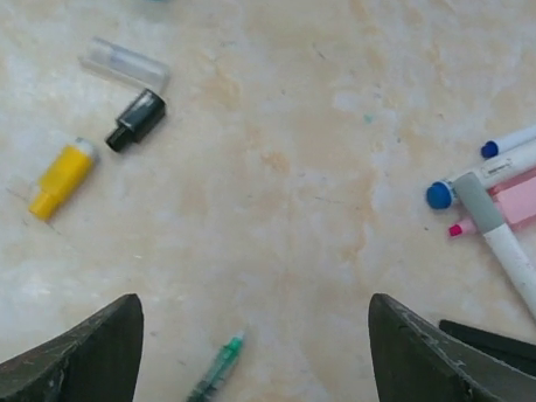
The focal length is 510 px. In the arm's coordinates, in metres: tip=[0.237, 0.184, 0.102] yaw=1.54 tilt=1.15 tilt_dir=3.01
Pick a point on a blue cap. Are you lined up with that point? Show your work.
Blue cap: at (438, 193)
Spot straight below the gripper: (216, 338)
Error right in the picture ≈ 0.113 m
Error up in the picture ≈ 0.077 m
Picture right, in the arm's axes = (cos(yaw), sin(yaw)) = (cos(1.54), sin(1.54)) = (0.031, 1.000)
Picture up, in the arm's axes = (-sin(yaw), cos(yaw)) = (-1.000, 0.031)
Move = error right * picture right + error up * picture up = 0.113 * (0.031, 1.000) + 0.077 * (-1.000, 0.031) = (-0.073, 0.115) m
Goal = tip + move = (0.237, 0.184) + (-0.073, 0.115) = (0.164, 0.299) m
Distance to move = sqrt((-0.073)^2 + 0.115^2) = 0.136 m
Lined up (within 0.02 m)? 0.136 >= 0.02, so no
